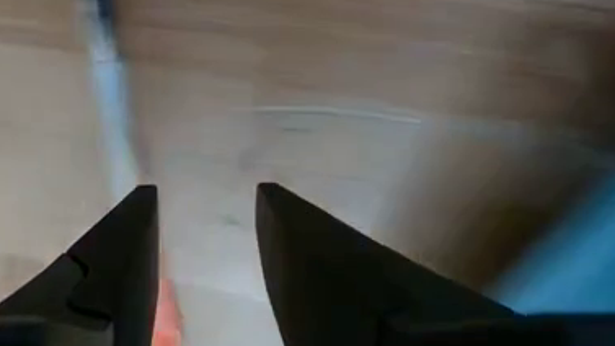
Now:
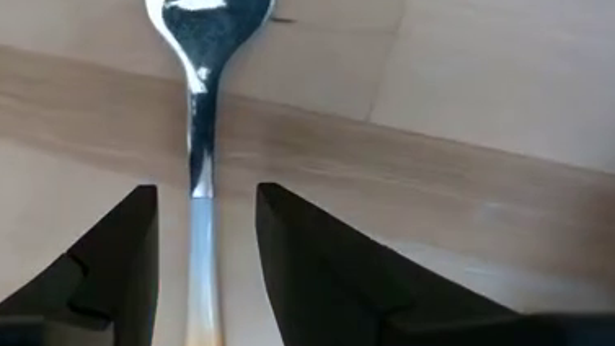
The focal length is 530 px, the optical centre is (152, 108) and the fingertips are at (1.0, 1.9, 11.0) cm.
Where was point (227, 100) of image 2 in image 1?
out of view
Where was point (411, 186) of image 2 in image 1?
[334, 31]
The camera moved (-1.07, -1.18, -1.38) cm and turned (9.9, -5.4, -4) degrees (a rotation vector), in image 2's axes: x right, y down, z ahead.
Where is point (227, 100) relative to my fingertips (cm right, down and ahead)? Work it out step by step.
In image 1: out of view, so can't triangulate
Depth ~ 12.4 cm
Right of the camera = (x - centre x) * depth / focal length = (227 - 152) * 12.4 / 530 = 1.8 cm
Down from the camera = (y - centre y) * depth / focal length = (100 - 108) * 12.4 / 530 = -0.2 cm
Offset = (right, down, depth) - fingertips = (1.8, -0.2, 12.4) - (1.0, 1.9, 11.0) = (0.8, -2.1, 1.4) cm
Between the fingers? no
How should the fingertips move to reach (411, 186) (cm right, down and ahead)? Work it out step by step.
In image 1: (334, 31)
Lens distortion: small
Corrected for the turn = (334, 31) rotated by (-9.9, 5.4, 4) degrees = (392, 137)
Shift in y = 137 - 186 = -49 px
Pixels from centre = 137 - 108 = 29 px
Depth = (focal length * move down - pixels from centre * move ahead) / shift = (530 * (-1.18) - 29 * (-1.38)) / (-49) = (-625.4 - (-40.02)) / (-49) = -585.38 / (-49) = 11.9 cm
Right of the camera = (x - centre x) * depth / focal length = (411 - 152) * 11.9 / 530 = 5.8 cm
Down from the camera = (y - centre y) * depth / focal length = (186 - 108) * 11.9 / 530 = 1.8 cm
Offset = (right, down, depth) - fingertips = (5.8, 1.8, 11.9) - (1.0, 1.9, 11.0) = (4.8, -0.1, 0.9) cm
Between the fingers? maybe
